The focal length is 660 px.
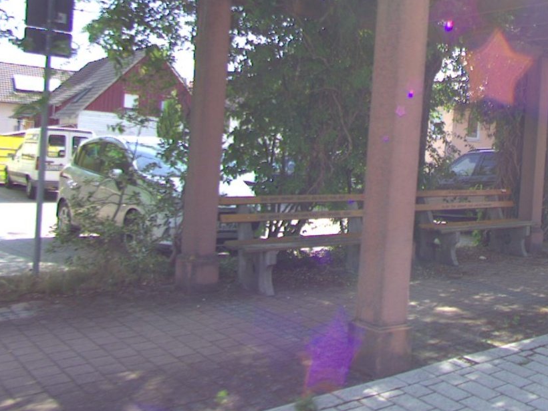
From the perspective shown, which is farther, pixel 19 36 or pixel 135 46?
pixel 135 46

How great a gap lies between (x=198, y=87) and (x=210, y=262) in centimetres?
195

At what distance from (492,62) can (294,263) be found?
12.9ft

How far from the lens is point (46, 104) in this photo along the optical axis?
625 centimetres

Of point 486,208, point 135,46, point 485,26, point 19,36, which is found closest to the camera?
point 19,36

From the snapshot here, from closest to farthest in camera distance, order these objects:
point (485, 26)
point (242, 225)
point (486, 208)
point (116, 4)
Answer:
1. point (116, 4)
2. point (485, 26)
3. point (486, 208)
4. point (242, 225)

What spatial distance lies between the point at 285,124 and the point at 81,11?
2.14 m

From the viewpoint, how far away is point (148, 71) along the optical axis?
5800mm

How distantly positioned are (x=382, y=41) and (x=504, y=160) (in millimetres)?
2654

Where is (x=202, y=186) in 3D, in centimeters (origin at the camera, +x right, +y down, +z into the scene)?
(-67, -19, 662)

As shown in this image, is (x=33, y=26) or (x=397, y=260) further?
(x=397, y=260)

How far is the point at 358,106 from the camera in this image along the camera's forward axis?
7.28 meters

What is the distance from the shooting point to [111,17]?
649 cm

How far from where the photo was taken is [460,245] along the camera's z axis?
349 inches

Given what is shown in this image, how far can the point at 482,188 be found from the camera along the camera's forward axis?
8.98 m

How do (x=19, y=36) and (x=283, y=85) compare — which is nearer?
(x=19, y=36)

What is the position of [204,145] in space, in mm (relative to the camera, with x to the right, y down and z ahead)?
(-675, -582, 6767)

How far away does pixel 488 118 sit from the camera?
8.78 m

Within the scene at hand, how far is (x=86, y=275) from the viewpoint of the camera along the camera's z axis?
6.59 meters

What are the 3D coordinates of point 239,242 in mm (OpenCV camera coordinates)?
(-526, 561, 11000)

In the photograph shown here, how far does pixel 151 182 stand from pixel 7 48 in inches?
81.7

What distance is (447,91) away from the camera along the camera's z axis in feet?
30.6

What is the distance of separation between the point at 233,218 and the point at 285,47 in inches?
376
